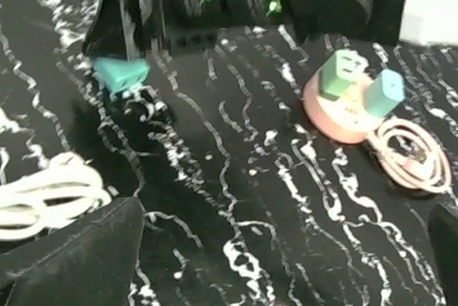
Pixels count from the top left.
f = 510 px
In the camera image, which way does the gripper travel when it goes straight from the teal block at x=339, y=72 over to the teal plug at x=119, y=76: right or left?
=> left
In a mirrored, selfie-style preview of this shot, which way from the teal plug is the teal block at x=339, y=72: right or left?
=> left
